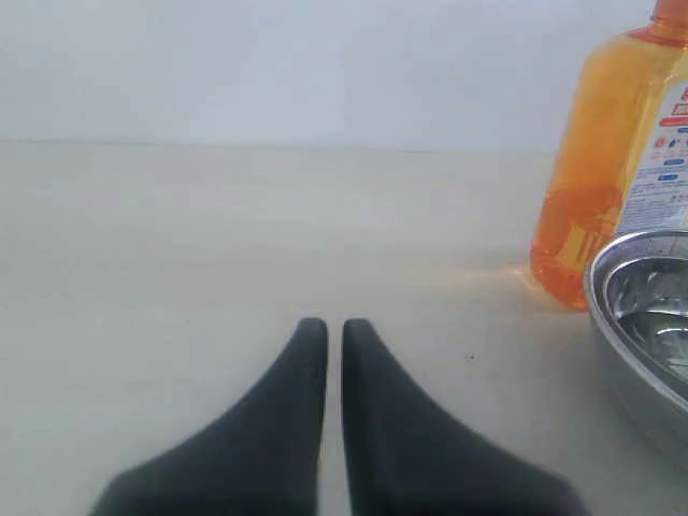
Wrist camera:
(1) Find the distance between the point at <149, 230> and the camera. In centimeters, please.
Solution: 50.6 cm.
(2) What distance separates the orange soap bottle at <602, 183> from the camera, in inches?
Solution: 15.0 in.
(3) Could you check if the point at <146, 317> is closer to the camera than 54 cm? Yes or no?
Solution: Yes.
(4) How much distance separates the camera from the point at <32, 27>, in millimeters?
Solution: 603 mm.
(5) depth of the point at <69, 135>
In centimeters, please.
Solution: 67.7 cm.
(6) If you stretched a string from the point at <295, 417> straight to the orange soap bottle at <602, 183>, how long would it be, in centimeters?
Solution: 36.6 cm.
